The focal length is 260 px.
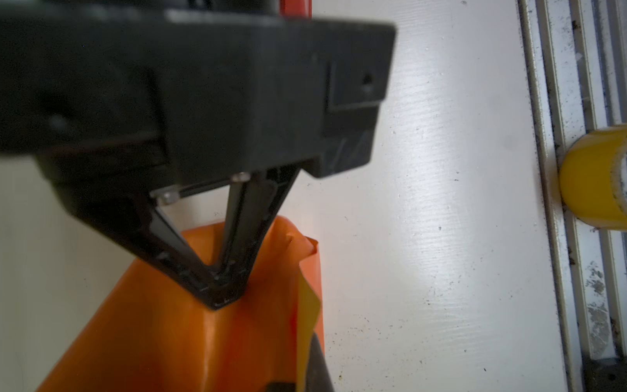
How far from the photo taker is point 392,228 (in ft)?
0.86

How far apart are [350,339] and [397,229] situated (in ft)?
0.37

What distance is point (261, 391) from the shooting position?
0.07m

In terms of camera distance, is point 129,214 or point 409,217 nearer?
point 129,214

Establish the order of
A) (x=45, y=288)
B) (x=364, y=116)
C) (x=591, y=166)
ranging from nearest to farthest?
1. (x=364, y=116)
2. (x=591, y=166)
3. (x=45, y=288)

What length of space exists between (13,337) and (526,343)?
0.53 m

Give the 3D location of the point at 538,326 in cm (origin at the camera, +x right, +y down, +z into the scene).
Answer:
(21.9, 12.0, 26.6)

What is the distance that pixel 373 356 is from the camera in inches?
10.38

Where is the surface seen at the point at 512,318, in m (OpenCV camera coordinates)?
(0.195, 0.113, 0.265)

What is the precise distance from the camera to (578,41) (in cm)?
26.7

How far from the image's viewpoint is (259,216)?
10.0 centimetres

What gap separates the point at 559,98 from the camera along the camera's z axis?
0.26 metres

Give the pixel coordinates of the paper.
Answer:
[153, 350]

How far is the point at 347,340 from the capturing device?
26.3cm

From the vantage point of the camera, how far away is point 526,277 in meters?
0.27

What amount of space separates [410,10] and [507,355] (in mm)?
332

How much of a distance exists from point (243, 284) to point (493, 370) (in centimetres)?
28.4

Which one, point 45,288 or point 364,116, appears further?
point 45,288
